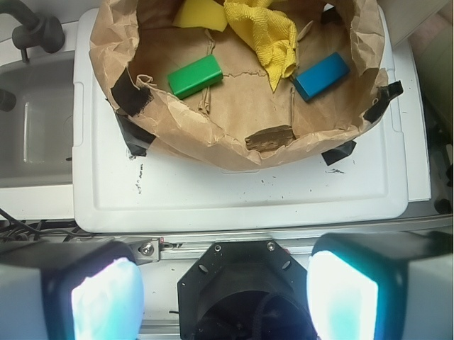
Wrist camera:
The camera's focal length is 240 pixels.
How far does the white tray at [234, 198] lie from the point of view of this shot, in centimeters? About 27.9 cm.
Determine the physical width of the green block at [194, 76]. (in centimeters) About 3.3 cm.
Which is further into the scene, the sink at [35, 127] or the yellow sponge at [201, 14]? The sink.
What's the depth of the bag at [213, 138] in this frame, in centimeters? About 16.0 cm.
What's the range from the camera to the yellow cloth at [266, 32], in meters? About 0.252 m.
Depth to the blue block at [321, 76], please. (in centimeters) About 26.6 cm.
